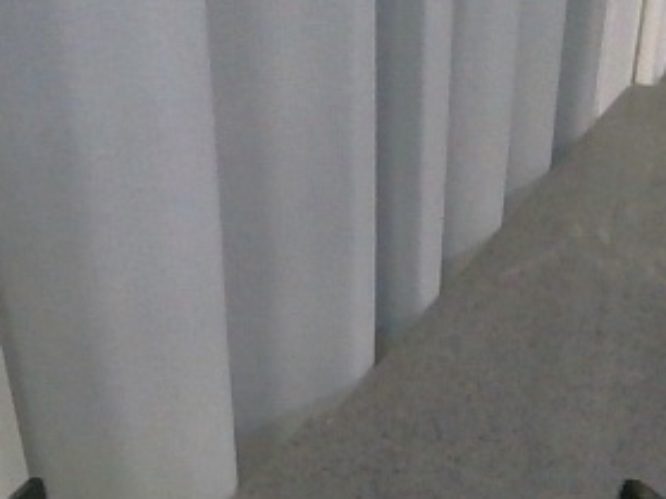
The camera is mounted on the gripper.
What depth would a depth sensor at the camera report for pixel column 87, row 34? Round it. 0.38 m.
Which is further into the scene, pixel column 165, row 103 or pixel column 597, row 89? Pixel column 597, row 89.
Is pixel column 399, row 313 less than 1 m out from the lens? Yes.
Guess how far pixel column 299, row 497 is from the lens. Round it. 0.53 m.
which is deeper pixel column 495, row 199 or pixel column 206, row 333 Pixel column 495, row 199.
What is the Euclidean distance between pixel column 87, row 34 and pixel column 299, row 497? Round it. 0.29 m.
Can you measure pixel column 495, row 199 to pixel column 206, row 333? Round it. 0.36 m.
